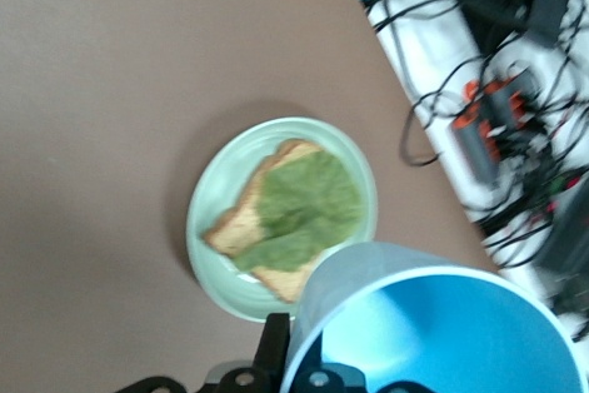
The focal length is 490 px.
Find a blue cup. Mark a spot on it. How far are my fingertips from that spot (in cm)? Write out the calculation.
Where the fingertips would meet: pixel (293, 360), depth ≈ 16.4 cm
Blue cup: pixel (402, 314), depth ≈ 20.1 cm
Forward = object depth - fingertip depth = 20.1 - 16.4 = 3.7 cm
Right of the fingertips ≈ 4.3 cm
Down from the fingertips ≈ -0.5 cm
Straight-line distance = √(forward² + right² + down²) = √(3.7² + 4.3² + (-0.5)²) = 5.7 cm
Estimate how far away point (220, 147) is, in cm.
44.6
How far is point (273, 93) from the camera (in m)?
0.468
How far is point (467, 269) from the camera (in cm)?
13.0
